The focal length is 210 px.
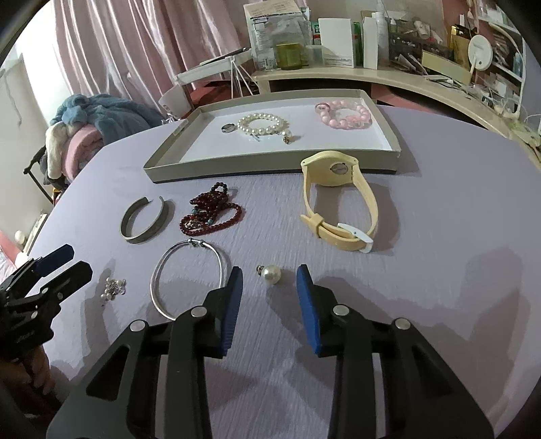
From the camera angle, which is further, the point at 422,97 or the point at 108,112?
the point at 108,112

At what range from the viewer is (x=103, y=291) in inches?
6.18

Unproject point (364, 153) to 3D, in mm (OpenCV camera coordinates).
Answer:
(84, -59, 166)

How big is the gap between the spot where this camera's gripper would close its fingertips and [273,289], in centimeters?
1.3

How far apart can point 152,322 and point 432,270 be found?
217mm

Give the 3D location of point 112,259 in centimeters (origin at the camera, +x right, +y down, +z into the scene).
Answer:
(-17.7, 4.5, 18.1)

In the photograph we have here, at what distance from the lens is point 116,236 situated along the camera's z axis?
7.99 inches

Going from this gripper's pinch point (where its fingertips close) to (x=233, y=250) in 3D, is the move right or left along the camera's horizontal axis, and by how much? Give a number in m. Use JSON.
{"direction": "left", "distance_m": 0.030}

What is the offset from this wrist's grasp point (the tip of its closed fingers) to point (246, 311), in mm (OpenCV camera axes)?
(-17, 25, 0)

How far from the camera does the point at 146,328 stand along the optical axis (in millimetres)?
63

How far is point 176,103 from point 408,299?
741 mm

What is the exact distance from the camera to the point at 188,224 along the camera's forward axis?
0.610 feet

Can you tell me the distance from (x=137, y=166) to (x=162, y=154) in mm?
88

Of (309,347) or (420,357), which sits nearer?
(420,357)

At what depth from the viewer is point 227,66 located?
0.496 m

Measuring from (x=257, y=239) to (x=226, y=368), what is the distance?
0.100m

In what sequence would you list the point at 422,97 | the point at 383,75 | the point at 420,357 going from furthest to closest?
the point at 383,75
the point at 422,97
the point at 420,357

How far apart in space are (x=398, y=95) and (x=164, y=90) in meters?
1.094

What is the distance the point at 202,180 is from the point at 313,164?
0.426 ft

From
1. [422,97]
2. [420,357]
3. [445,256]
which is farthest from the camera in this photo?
[422,97]

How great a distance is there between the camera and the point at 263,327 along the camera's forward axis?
12.1cm

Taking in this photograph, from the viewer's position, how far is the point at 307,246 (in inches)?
5.97

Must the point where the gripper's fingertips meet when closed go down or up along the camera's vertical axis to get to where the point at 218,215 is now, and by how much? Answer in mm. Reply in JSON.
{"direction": "up", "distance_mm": 40}

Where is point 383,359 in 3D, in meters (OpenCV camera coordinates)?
(0.045, 0.056, 0.060)

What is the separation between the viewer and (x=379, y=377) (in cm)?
8.4

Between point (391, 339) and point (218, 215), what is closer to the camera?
point (391, 339)

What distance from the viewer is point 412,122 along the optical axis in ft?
0.781
